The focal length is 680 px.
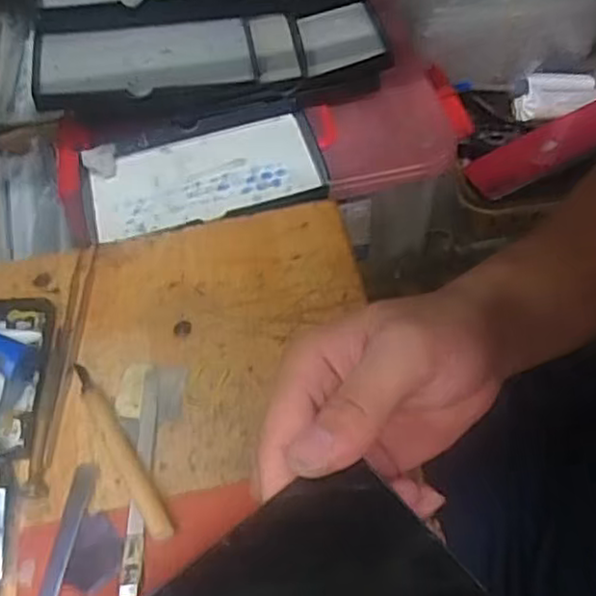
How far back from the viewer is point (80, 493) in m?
0.367

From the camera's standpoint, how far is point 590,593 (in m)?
0.427

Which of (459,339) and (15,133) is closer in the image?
(459,339)

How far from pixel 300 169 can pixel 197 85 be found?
10.8cm

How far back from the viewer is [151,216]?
509 millimetres

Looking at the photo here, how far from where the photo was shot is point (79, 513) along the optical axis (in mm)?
361

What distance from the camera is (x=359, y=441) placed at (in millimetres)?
245

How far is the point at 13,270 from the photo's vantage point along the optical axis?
45.6 cm

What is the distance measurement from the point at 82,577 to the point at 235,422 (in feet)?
0.367

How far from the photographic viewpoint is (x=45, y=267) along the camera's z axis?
0.457 m

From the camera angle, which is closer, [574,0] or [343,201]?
[343,201]

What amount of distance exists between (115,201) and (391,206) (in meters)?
0.233

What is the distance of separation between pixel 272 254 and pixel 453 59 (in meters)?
0.280

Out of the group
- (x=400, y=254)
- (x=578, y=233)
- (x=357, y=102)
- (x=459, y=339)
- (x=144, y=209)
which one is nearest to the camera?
(x=459, y=339)

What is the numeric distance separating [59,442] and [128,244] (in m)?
0.147

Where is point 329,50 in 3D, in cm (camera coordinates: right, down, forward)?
(2.6, -20.7, 57.4)

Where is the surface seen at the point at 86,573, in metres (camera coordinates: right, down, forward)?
(-0.107, 0.139, 0.338)

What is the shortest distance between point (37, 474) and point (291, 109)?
33.8 centimetres

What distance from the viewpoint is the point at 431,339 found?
0.260m

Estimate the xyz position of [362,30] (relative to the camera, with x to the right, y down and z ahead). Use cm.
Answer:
(5.3, -22.5, 57.8)

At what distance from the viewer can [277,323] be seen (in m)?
0.420

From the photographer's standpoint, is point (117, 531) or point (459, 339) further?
point (117, 531)

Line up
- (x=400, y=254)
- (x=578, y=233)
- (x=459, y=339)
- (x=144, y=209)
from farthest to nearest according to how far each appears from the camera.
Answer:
1. (x=400, y=254)
2. (x=144, y=209)
3. (x=578, y=233)
4. (x=459, y=339)
